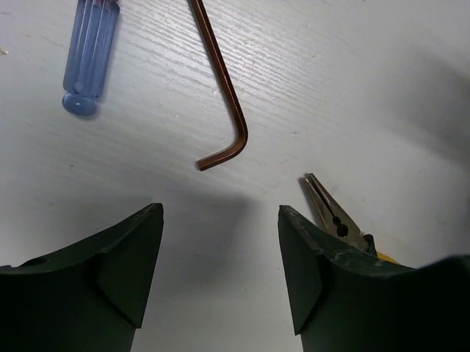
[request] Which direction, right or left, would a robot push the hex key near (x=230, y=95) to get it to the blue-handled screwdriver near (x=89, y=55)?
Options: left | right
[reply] left
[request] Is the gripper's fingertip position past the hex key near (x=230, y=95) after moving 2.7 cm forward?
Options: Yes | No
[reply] No
